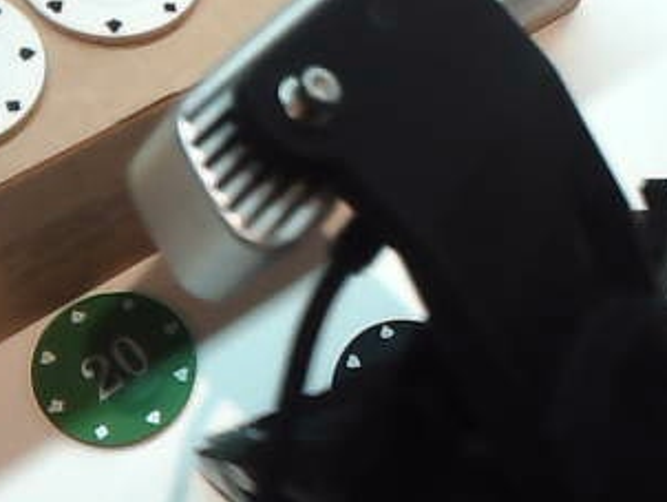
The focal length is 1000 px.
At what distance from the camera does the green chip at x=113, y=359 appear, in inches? It's 9.6 in away.
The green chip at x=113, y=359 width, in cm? I'd estimate 3.8 cm.
